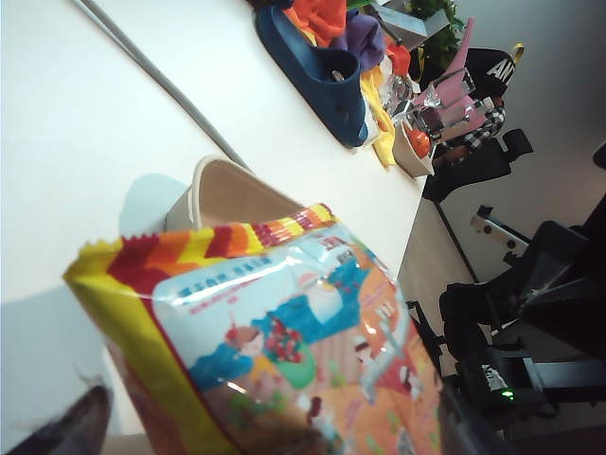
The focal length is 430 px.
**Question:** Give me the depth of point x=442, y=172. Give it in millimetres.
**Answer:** Point x=442, y=172 sits about 3345 millimetres away.

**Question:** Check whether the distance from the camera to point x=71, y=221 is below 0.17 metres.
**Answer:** no

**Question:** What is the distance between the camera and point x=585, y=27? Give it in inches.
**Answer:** I'd estimate 150.0 inches.

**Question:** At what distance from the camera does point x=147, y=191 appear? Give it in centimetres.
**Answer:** Roughly 30.4 centimetres from the viewpoint.

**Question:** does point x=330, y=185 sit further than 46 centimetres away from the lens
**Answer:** yes

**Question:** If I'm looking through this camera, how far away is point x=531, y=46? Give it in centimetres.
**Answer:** Close to 397.4 centimetres.

